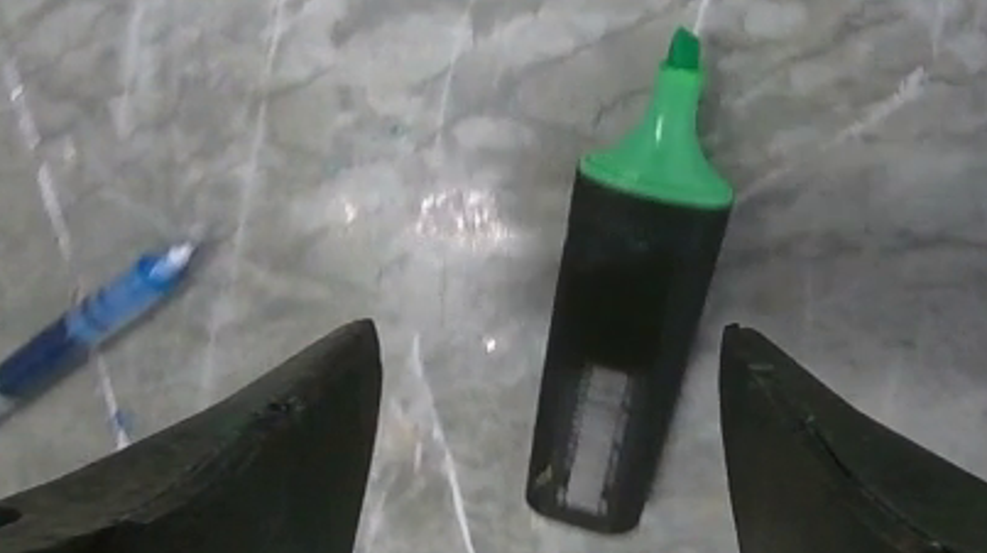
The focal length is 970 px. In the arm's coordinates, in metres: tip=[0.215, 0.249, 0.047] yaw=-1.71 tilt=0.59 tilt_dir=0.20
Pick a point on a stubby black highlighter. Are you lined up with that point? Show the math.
Stubby black highlighter: at (650, 201)
Going straight down, the gripper lands at: (580, 296)
Error right in the image ~ 0.012 m
Error up in the image ~ 0.019 m
Image right, in the arm's axes = (cos(yaw), sin(yaw)) = (cos(-1.71), sin(-1.71)) = (-0.139, -0.990)
Image up, in the arm's axes = (-sin(yaw), cos(yaw)) = (0.990, -0.139)
Move = error right * image right + error up * image up = 0.012 * (-0.139, -0.990) + 0.019 * (0.990, -0.139) = (0.017, -0.015) m
Goal = tip + move = (0.215, 0.249) + (0.017, -0.015) = (0.232, 0.234) m
Distance to move = sqrt(0.017**2 + (-0.015)**2) = 0.023 m
Lined up (within 0.02 m)? 0.023 >= 0.02, so no
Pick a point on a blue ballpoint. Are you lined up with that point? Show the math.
Blue ballpoint: at (111, 309)
Going straight down, the gripper lands at: (580, 296)
Error right in the image ~ -0.101 m
Error up in the image ~ -0.013 m
Image right, in the arm's axes = (cos(yaw), sin(yaw)) = (cos(-1.71), sin(-1.71)) = (-0.139, -0.990)
Image up, in the arm's axes = (-sin(yaw), cos(yaw)) = (0.990, -0.139)
Move = error right * image right + error up * image up = -0.101 * (-0.139, -0.990) + (-0.013) * (0.990, -0.139) = (0.001, 0.102) m
Goal = tip + move = (0.215, 0.249) + (0.001, 0.102) = (0.216, 0.351) m
Distance to move = sqrt(0.001**2 + 0.102**2) = 0.102 m
Lined up (within 0.02 m)? 0.102 >= 0.02, so no
